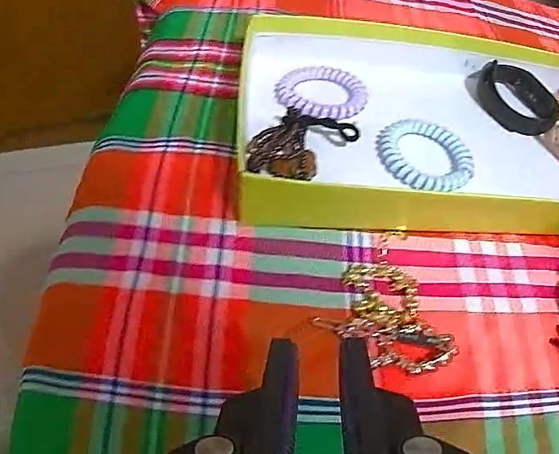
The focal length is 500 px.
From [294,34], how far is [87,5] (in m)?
0.553

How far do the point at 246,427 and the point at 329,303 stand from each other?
132 millimetres

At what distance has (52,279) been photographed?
0.214 m

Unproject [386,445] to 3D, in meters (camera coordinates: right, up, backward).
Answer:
(0.018, -0.039, -0.081)

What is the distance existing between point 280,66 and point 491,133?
0.145m

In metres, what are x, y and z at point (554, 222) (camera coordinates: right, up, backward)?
(0.148, 0.002, -0.239)

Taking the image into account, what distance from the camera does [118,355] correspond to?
0.194 m

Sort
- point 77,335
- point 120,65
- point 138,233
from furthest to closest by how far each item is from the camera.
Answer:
point 120,65, point 138,233, point 77,335

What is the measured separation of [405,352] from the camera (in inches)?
8.04

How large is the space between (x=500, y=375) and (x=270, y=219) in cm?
12.9

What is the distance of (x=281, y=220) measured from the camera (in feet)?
0.770

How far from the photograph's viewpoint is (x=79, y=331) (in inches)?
7.79

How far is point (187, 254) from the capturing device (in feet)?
0.744

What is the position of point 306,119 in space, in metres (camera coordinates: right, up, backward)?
(0.014, 0.059, -0.268)

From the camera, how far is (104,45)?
77.5 centimetres

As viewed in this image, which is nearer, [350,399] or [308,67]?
[350,399]

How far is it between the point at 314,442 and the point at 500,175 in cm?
18.9

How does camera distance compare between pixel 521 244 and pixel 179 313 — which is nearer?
pixel 179 313

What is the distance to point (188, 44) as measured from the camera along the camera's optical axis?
0.331 meters

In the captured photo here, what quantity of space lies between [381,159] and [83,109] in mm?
768

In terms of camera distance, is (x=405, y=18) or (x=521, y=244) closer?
(x=521, y=244)

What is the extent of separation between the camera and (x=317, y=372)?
0.197 m

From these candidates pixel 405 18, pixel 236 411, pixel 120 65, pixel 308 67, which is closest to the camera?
pixel 236 411
